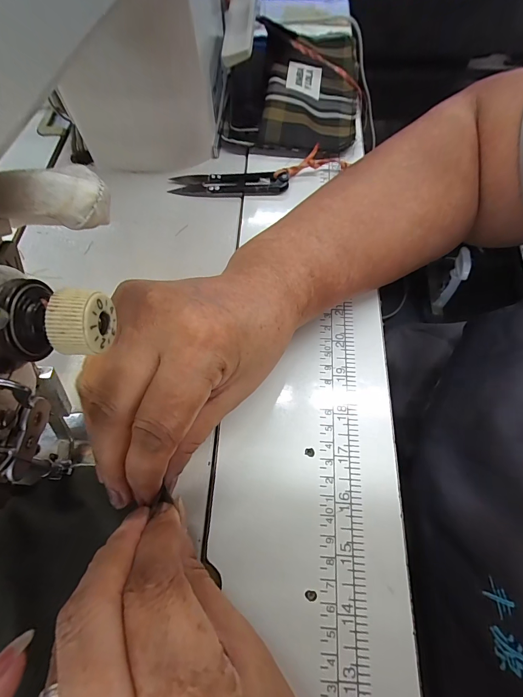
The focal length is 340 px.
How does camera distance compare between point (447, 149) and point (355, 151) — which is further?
point (355, 151)

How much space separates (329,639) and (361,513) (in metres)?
0.059

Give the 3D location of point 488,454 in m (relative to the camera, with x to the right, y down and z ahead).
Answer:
(0.131, 0.061, 0.195)

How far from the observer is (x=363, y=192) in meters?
0.215

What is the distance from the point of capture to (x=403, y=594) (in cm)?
17.2

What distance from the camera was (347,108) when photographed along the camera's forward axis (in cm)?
33.5

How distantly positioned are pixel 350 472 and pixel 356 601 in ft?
0.201

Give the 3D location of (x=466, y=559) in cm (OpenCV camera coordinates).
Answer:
(11.9, 12.3, 19.6)

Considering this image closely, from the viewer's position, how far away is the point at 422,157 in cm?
22.2

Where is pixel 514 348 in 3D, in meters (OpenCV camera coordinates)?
(0.155, 0.000, 0.207)

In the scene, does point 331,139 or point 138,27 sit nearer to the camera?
point 138,27

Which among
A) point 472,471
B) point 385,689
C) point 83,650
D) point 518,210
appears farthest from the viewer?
point 518,210

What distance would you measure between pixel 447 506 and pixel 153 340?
21.2 centimetres

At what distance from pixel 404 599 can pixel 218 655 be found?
12.0 cm

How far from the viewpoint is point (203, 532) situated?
0.186 metres

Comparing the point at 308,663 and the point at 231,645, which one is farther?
the point at 308,663

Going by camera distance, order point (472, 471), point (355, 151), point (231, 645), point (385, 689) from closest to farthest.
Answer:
point (231, 645)
point (385, 689)
point (472, 471)
point (355, 151)

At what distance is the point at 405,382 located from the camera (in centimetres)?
38.6

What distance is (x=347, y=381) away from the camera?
21.9 centimetres

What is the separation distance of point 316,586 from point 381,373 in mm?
126

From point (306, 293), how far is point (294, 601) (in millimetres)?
160

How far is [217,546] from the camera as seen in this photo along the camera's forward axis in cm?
18.1

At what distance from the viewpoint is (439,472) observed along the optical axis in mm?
230
